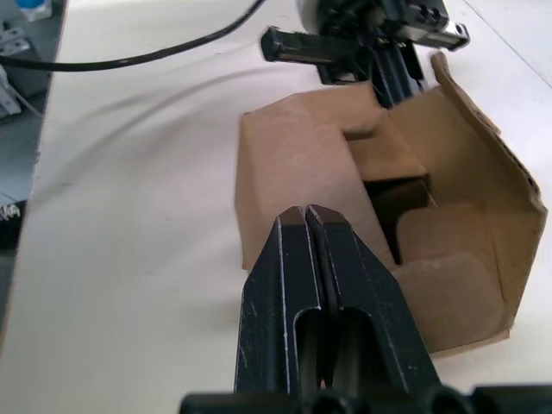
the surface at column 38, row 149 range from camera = 190 mm
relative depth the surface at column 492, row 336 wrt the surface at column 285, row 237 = 21 mm
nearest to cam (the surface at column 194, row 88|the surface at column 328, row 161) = the surface at column 328, row 161
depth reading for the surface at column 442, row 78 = 114 mm
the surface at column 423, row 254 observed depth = 98 mm
